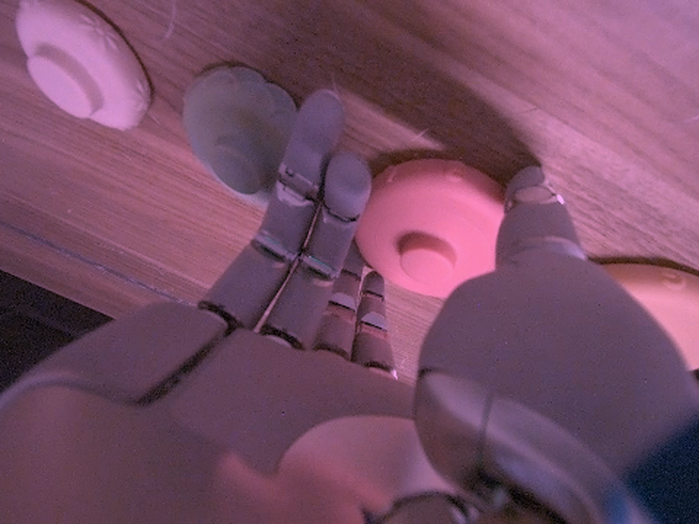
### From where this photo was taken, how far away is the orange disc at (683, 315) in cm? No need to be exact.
14

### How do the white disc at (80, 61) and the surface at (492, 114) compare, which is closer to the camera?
surface at (492, 114)

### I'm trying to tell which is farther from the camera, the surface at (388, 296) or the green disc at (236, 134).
surface at (388, 296)

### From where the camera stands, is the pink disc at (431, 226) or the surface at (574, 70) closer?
surface at (574, 70)

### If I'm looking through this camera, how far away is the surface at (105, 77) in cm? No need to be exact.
15

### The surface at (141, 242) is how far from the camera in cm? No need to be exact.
31

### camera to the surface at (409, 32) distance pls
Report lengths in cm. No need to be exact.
11

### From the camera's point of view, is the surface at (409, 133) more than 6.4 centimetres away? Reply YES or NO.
YES

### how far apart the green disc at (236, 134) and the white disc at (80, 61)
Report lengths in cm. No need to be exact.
7

